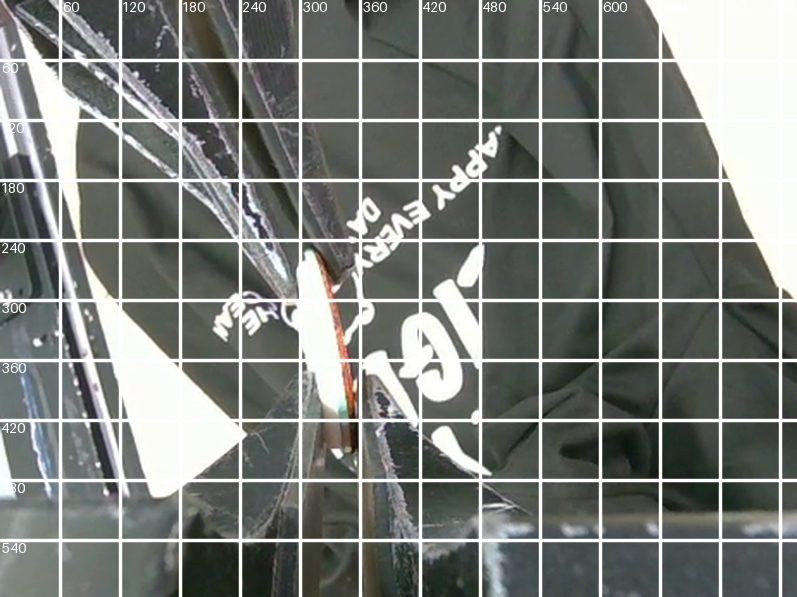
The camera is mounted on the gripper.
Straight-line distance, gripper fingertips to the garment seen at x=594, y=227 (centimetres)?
19
